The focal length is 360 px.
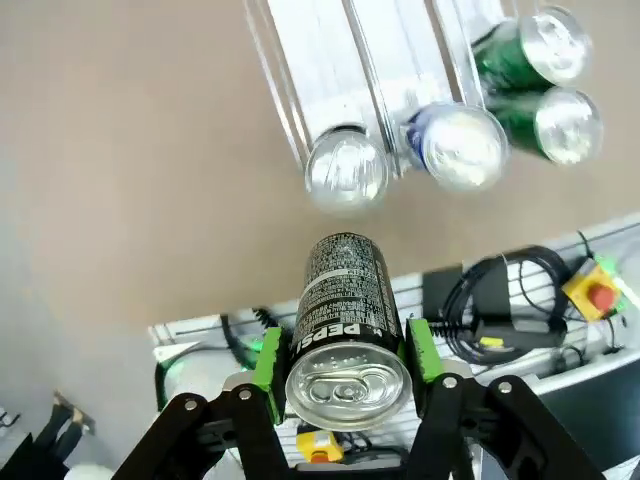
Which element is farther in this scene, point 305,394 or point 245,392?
point 305,394

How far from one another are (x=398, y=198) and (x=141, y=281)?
331 mm

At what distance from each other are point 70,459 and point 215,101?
124.02 inches

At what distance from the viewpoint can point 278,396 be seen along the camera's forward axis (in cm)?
11.6

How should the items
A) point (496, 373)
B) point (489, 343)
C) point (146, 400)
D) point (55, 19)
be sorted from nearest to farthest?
point (55, 19), point (489, 343), point (496, 373), point (146, 400)

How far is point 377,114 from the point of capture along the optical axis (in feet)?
1.03

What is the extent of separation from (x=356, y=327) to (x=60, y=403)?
3081 millimetres

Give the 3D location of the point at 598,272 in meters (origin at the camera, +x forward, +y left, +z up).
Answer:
(0.437, -0.427, -0.043)

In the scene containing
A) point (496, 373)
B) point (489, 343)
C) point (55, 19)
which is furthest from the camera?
point (496, 373)

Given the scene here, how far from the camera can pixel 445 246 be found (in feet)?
1.20

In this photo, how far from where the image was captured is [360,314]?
0.14m

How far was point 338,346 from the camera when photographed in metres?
0.12

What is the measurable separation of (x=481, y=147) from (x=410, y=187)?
157 mm

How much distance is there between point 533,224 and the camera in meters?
0.34

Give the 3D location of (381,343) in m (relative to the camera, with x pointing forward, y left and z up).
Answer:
(0.124, -0.022, -0.035)

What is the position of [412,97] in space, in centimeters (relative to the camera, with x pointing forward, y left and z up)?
(30.4, -8.5, 13.4)

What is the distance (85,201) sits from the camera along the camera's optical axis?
39.5cm

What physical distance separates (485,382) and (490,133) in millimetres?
563

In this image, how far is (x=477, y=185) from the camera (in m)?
0.20

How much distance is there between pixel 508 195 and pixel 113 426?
2.77 m

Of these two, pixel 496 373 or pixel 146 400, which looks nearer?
pixel 496 373

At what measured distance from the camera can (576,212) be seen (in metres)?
0.33

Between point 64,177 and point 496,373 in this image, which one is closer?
point 64,177
